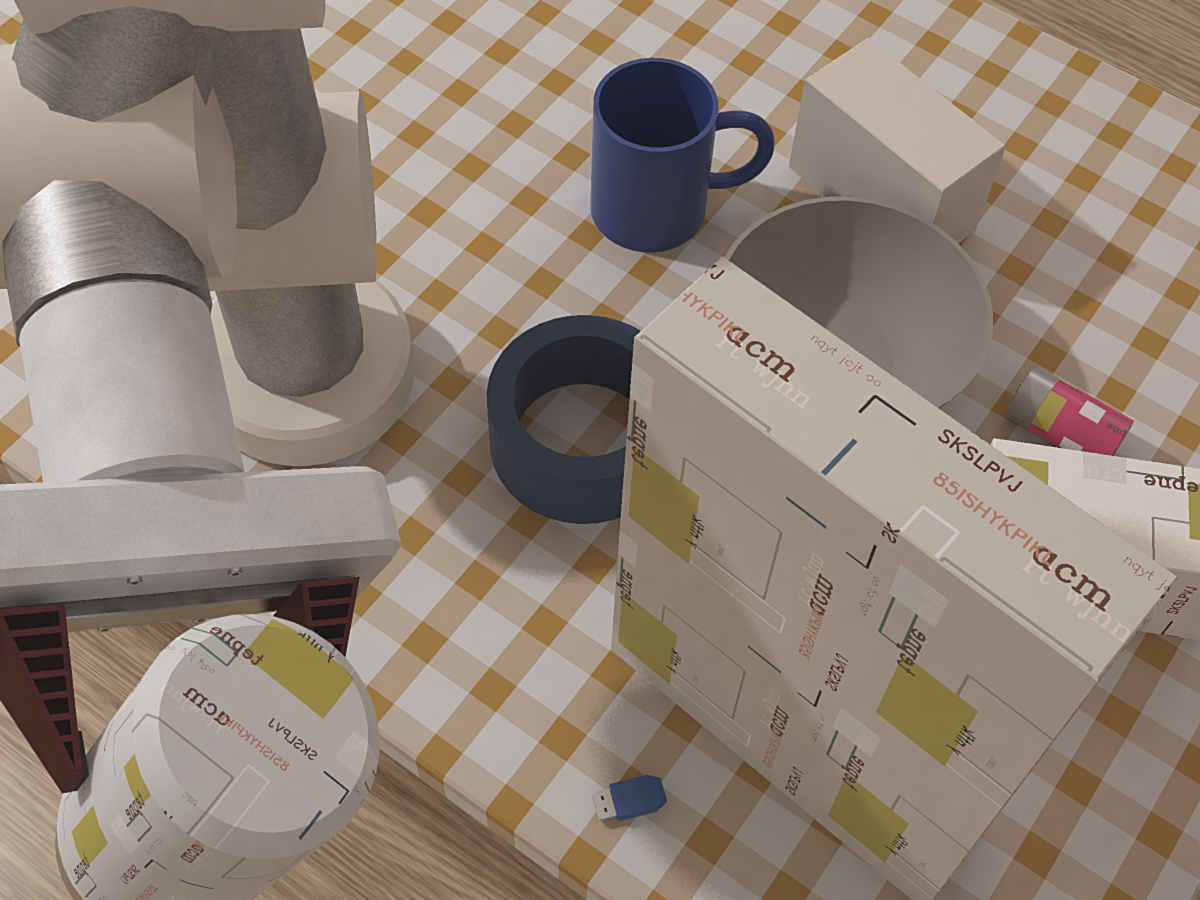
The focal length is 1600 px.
> distance camera the box at (854, 579)
Roughly 59 cm.
> So how far away from us is the plug at (630, 798) in this picture?
Roughly 78 cm.
> What is the depth value of the surface at (12, 13)?
Roughly 104 cm.
> What's the as-the-crow-flies distance from the box at (854, 579) to the mug at (665, 179)?
Roughly 38 cm.
> distance camera the mug at (665, 179)
Roughly 90 cm.
> Compare the battery at (1067, 415) with the surface at (75, 763): which one is closer to the camera?
The surface at (75, 763).
> How far off is the surface at (75, 763) from the plug at (630, 798)?
Roughly 34 cm.
> The surface at (333, 378) or the surface at (345, 43): which one is nearer the camera?
The surface at (333, 378).
